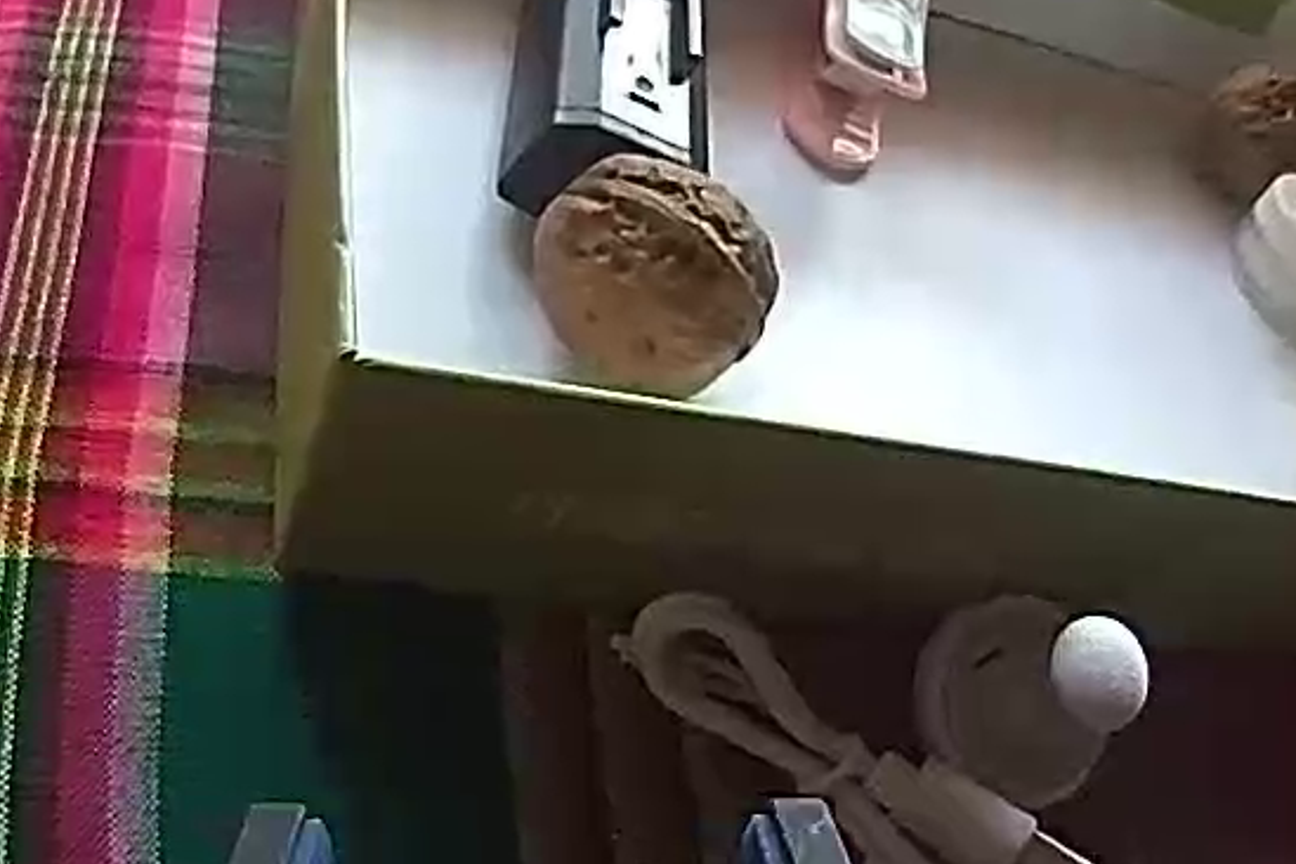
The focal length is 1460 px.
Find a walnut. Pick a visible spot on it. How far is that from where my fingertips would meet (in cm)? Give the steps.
Where the fingertips would meet: pixel (530, 851), depth ≈ 13.1 cm
Walnut: pixel (657, 282), depth ≈ 17.2 cm
Forward = object depth − fingertip depth = 17.2 − 13.1 = 4.1 cm
Right of the fingertips ≈ 1.5 cm
Down from the fingertips ≈ -5.7 cm
Total distance = √(forward² + right² + down²) = √(4.1² + 1.5² + (-5.7)²) = 7.2 cm
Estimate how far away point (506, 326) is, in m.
0.18
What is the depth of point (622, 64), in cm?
19.3
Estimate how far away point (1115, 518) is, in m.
0.16
